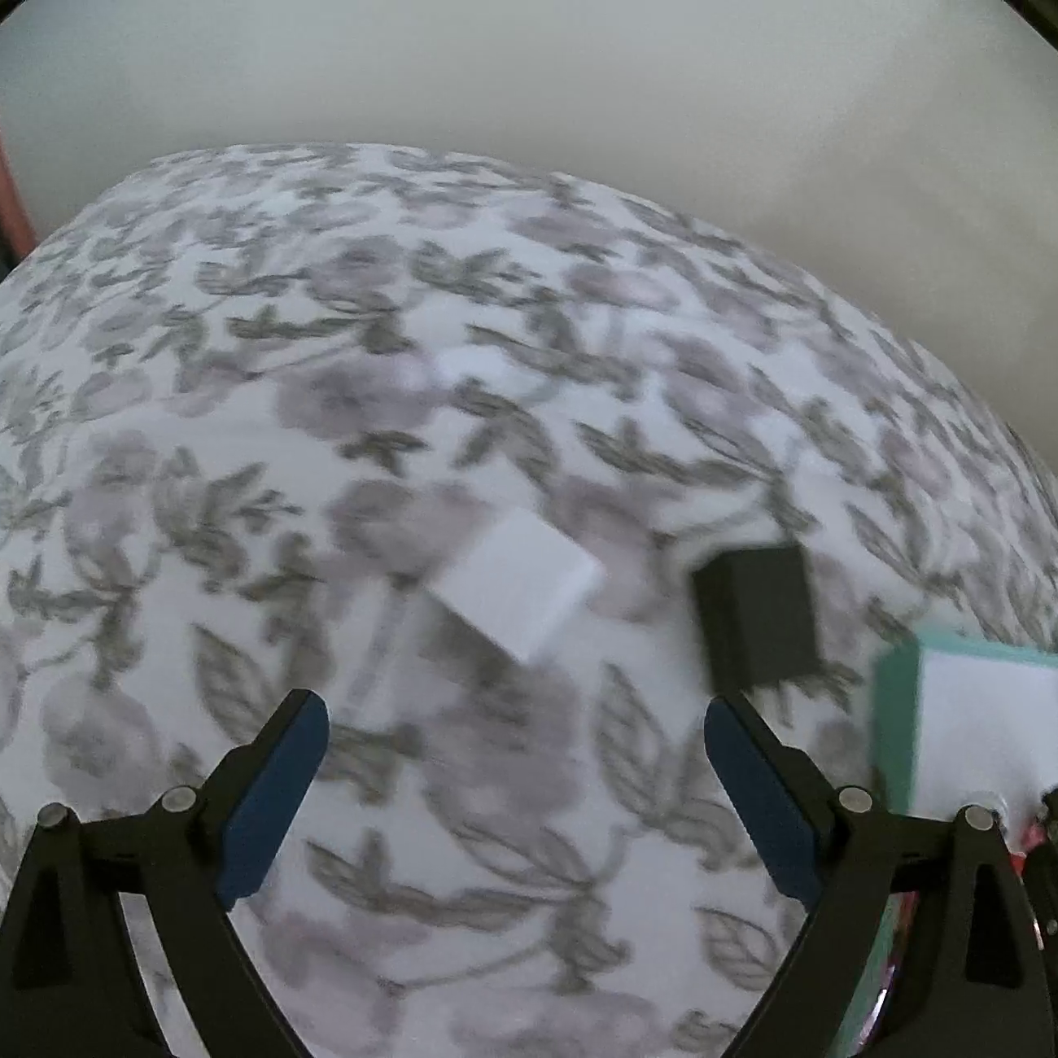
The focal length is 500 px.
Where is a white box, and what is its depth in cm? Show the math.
Pixel: (520, 595)
Edges: (466, 539), (568, 620)
Apparent size = sqrt((568 - 466)^2 + (620 - 539)^2) = 130 px
True size: about 4.0 cm
Distance = focal length * true size / apparent size = 500 * 4.0 / 130 = 15.4 cm
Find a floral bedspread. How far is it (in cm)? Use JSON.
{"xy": [272, 408], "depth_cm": 19.5}
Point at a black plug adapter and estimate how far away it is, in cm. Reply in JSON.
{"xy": [760, 619], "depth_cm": 15.2}
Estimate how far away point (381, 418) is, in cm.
20.2
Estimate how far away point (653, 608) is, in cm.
17.9
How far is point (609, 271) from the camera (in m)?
0.257
